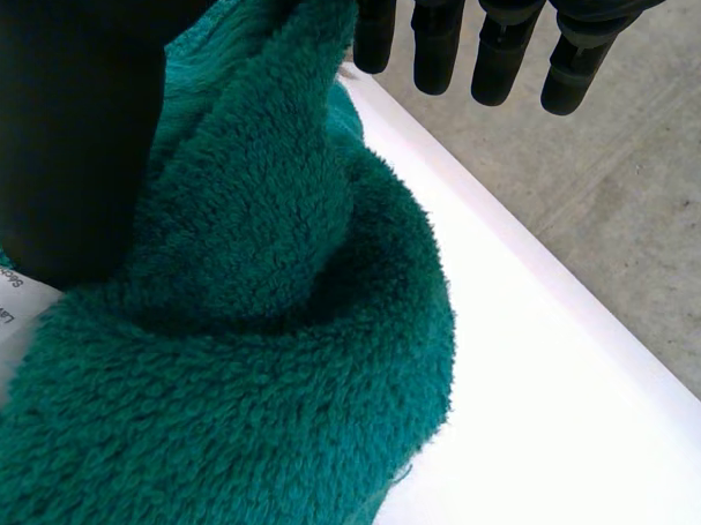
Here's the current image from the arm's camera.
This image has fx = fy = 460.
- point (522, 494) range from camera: 21.0 cm
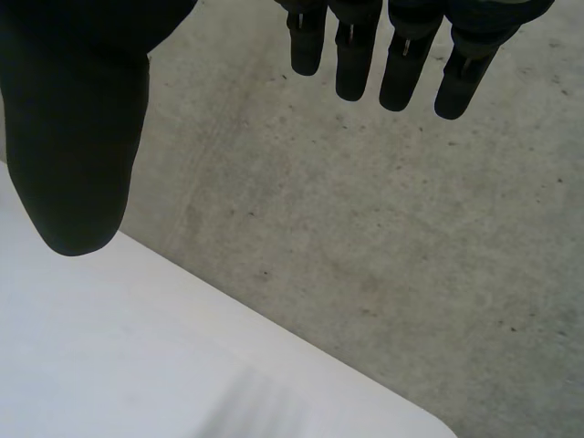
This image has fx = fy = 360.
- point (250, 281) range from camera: 70.9 cm
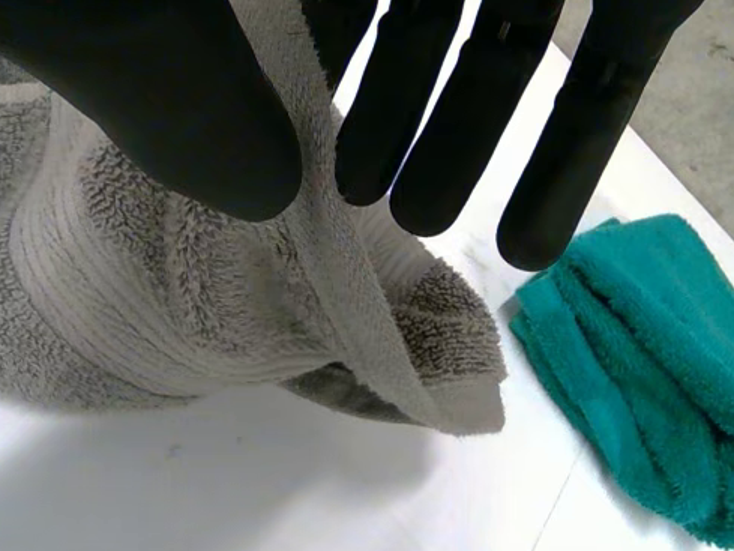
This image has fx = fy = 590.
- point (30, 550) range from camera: 17.0 cm
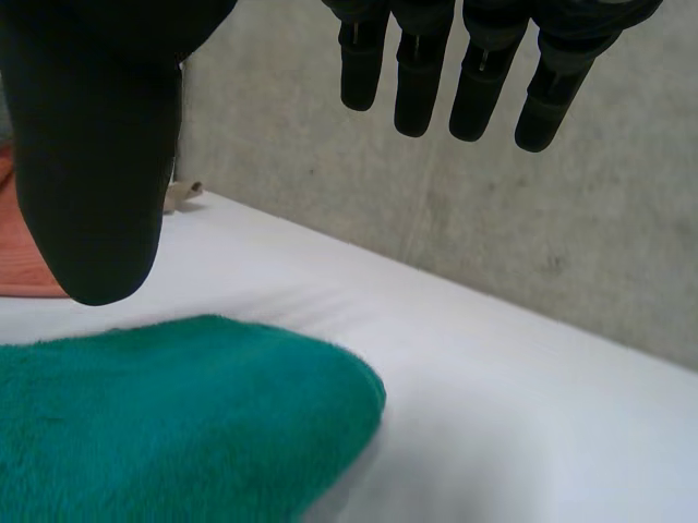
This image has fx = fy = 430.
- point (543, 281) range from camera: 58.2 cm
